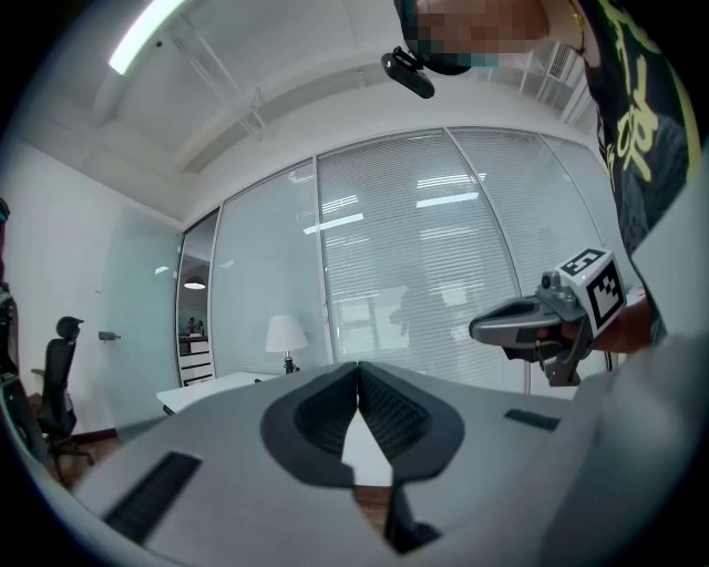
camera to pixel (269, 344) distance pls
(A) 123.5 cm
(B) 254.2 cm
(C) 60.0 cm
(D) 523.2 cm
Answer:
C
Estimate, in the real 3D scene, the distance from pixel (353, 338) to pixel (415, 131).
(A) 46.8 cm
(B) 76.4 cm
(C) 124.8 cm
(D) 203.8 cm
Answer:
C
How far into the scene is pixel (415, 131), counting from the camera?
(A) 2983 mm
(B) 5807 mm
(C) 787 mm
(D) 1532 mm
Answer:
C
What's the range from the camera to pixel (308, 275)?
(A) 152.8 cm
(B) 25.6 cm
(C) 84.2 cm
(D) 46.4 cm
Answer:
C
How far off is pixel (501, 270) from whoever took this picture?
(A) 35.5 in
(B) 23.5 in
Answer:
B
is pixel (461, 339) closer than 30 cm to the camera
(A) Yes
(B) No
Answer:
B
